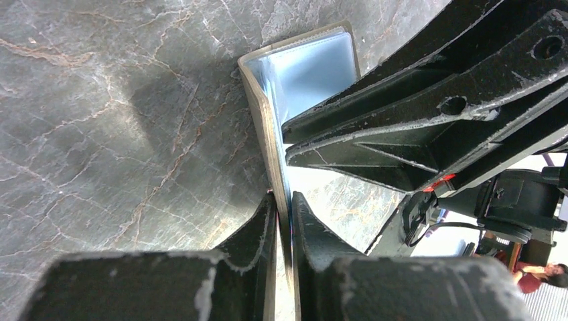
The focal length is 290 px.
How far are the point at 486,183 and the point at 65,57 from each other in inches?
17.83

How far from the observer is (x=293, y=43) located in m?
0.183

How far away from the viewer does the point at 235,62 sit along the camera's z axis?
15.8cm

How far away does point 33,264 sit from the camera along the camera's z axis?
0.114 m

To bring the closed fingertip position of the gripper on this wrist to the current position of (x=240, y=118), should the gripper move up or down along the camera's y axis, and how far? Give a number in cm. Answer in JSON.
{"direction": "up", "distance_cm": 4.4}

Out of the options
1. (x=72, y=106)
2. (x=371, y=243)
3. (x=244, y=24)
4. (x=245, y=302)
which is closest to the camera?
(x=245, y=302)

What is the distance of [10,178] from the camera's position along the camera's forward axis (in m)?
0.104

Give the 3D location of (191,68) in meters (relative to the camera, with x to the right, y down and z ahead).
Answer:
(-0.048, -0.045, 0.141)

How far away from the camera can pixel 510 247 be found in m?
2.650

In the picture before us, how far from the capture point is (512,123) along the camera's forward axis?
117mm

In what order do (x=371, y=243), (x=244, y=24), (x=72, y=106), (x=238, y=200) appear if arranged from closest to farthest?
(x=72, y=106), (x=244, y=24), (x=238, y=200), (x=371, y=243)

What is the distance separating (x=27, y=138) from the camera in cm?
10.4

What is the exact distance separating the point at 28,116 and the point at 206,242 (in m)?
0.104

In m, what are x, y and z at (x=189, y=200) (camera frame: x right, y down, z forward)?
(-0.054, 0.022, 0.157)

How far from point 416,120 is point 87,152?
0.454ft

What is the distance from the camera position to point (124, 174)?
13.1cm

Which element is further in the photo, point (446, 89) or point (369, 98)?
point (369, 98)

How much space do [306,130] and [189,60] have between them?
6.8 centimetres

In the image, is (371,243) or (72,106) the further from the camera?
(371,243)

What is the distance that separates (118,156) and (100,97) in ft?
0.085

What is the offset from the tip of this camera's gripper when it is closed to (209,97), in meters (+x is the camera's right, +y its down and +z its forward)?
(-0.040, -0.052, 0.002)

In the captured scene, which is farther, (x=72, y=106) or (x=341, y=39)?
(x=341, y=39)

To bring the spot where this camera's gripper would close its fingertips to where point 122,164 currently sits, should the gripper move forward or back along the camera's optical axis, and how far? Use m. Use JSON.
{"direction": "back", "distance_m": 0.020}

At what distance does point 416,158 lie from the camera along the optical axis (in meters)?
0.151

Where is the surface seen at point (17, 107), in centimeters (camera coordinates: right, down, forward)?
(-9.5, -1.9, 10.1)

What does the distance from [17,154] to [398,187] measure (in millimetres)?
172

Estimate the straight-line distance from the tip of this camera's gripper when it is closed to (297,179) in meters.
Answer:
0.068
